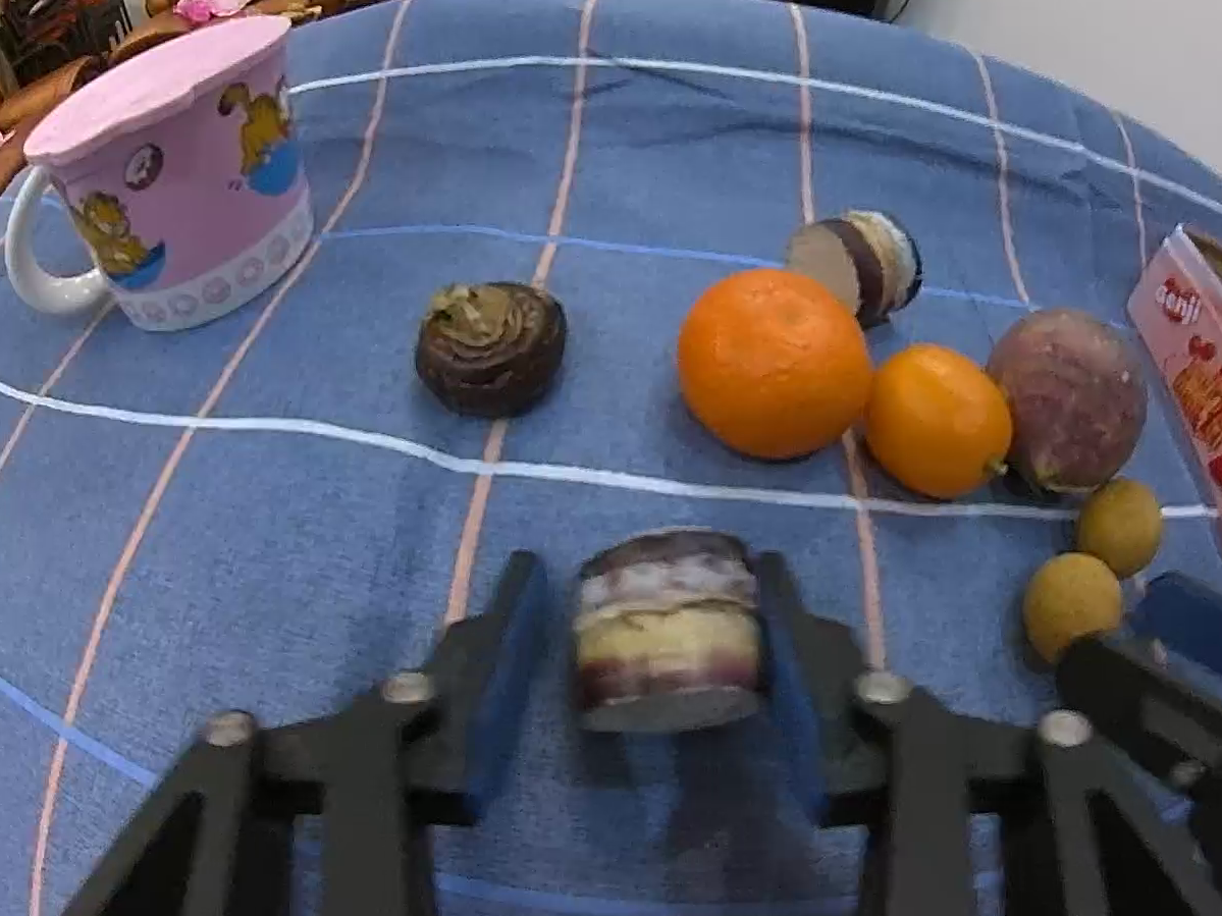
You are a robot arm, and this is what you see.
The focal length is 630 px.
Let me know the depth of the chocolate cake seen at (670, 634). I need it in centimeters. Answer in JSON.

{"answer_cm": 9.3}

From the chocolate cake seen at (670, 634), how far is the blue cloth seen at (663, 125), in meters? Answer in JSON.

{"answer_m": 0.198}

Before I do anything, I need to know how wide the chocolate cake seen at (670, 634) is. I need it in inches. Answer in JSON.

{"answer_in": 1.2}

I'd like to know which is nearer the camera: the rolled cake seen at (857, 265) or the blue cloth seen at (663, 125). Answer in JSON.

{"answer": "rolled cake"}

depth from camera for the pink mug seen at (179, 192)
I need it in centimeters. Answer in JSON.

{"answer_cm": 13.7}

